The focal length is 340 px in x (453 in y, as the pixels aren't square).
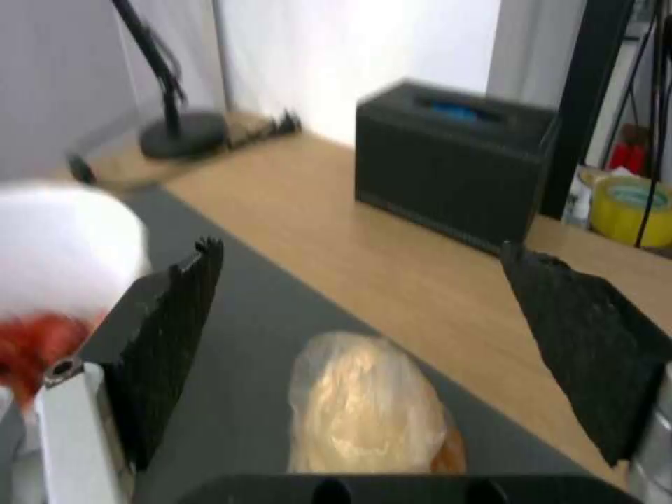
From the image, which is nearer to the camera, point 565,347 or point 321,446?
point 565,347

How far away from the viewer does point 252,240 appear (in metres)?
0.38

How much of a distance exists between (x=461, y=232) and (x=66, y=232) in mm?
353

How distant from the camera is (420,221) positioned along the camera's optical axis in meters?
0.39

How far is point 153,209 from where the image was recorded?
0.43 meters

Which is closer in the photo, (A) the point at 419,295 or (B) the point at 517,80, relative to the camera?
(A) the point at 419,295

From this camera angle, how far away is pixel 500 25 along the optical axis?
396 millimetres

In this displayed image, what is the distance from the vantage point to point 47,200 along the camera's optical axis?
0.817ft

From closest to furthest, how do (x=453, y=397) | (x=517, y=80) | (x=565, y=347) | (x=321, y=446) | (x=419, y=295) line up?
(x=565, y=347)
(x=321, y=446)
(x=453, y=397)
(x=419, y=295)
(x=517, y=80)

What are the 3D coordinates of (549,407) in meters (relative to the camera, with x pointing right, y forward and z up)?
(0.146, 0.232, -0.078)

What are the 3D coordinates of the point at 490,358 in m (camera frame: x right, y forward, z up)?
(0.118, 0.261, -0.059)

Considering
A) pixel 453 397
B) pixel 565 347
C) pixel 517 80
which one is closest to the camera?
pixel 565 347

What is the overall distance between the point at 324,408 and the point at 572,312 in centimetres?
12.4

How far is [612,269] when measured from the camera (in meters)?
0.33

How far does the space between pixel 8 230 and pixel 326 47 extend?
0.44 meters

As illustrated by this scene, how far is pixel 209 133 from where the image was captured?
0.56 meters

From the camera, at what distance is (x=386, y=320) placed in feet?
0.95

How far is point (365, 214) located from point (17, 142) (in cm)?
84.2

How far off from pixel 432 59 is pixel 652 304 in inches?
12.18

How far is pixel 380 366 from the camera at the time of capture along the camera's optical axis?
0.581 ft

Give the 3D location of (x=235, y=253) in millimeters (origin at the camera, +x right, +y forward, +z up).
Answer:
(-106, 356, 2)

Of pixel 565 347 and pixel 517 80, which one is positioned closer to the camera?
pixel 565 347

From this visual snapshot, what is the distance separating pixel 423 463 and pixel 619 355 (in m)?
0.10
